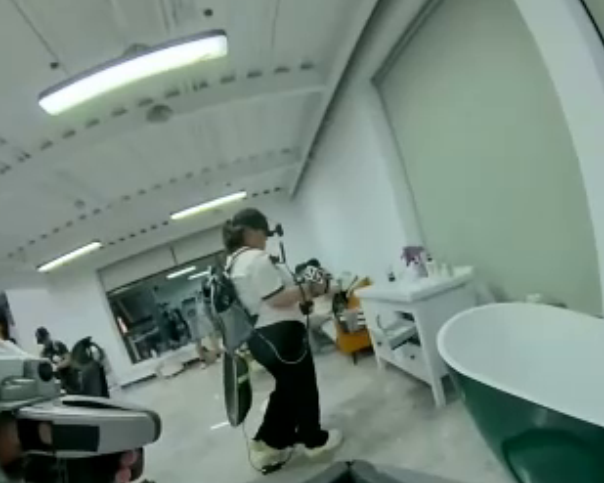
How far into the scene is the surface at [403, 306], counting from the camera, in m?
Approx. 1.73 metres.

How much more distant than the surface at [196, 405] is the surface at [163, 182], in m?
Approx. 1.12 metres.

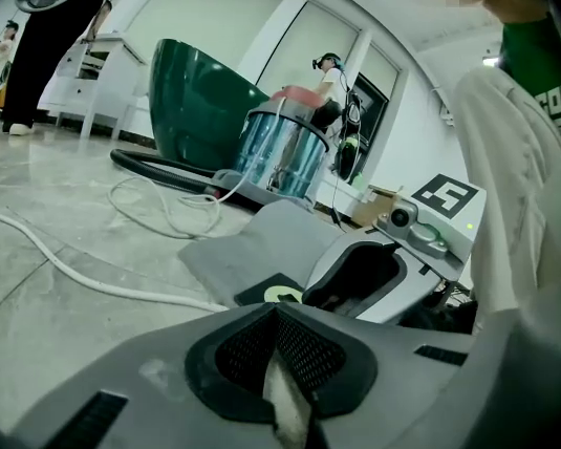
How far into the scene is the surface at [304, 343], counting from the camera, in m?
Approx. 0.07 metres.

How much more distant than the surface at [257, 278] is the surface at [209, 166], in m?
Approx. 0.63 metres.

